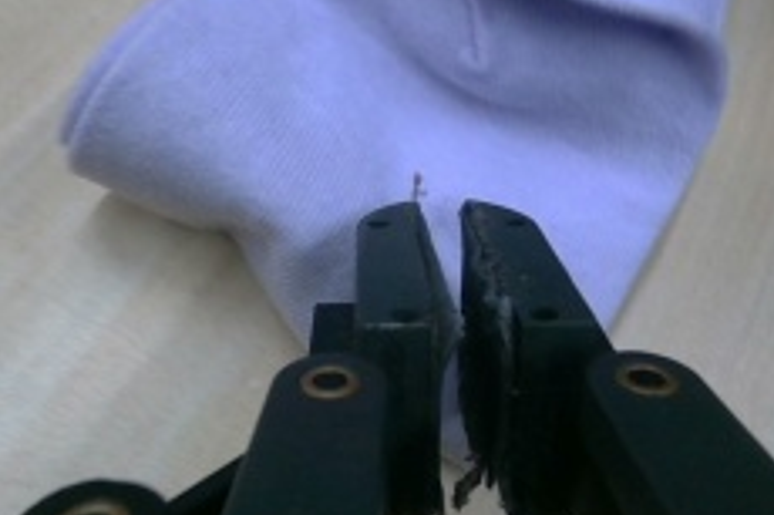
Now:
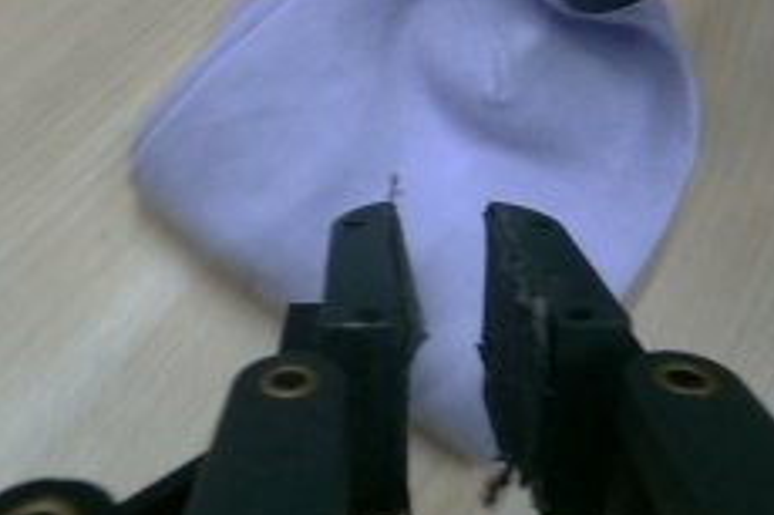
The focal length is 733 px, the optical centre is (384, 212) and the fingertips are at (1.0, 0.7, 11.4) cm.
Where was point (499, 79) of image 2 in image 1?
[475, 42]
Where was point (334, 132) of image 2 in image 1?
[308, 96]
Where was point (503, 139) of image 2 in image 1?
[489, 104]
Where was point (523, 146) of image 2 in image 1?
[513, 110]
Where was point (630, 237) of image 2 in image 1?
[635, 219]
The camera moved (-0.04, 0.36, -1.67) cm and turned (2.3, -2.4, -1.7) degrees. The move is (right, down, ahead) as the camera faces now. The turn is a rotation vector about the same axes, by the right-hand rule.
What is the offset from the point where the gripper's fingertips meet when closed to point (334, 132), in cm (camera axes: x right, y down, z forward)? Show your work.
In image 1: (308, 96)
Lens distortion: small
Without the rotation = (308, 96) rotated by (-2.3, 2.4, 1.7) degrees = (342, 125)
Disparity in x = 342 - 334 = 8 px, too small to triangulate
Depth by eye ≈ 12.6 cm
Right of the camera = (x - centre x) * depth / focal length = (334 - 384) * 12.6 / 733 = -0.9 cm
Down from the camera = (y - centre y) * depth / focal length = (132 - 212) * 12.6 / 733 = -1.4 cm
From the fingertips = (right, down, depth) - fingertips = (-0.9, -1.4, 12.6) - (1.0, 0.7, 11.4) = (-1.9, -2.1, 1.2) cm
Between the fingers? no
